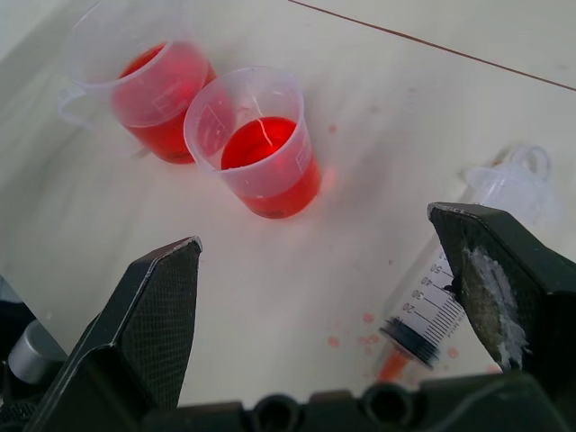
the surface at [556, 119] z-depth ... 246 mm.
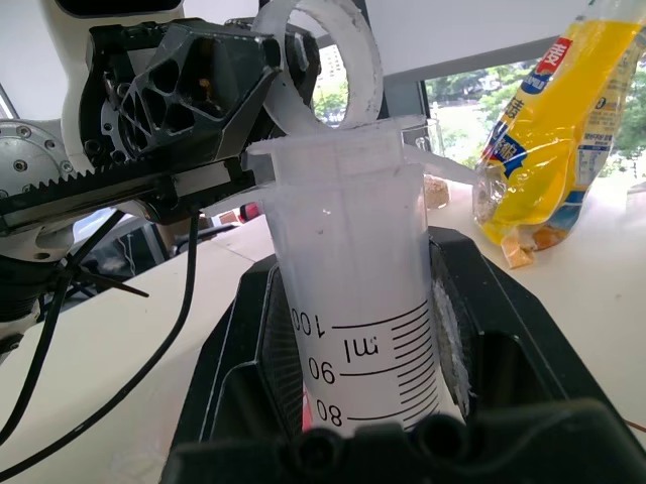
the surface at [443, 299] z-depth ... 78 mm.
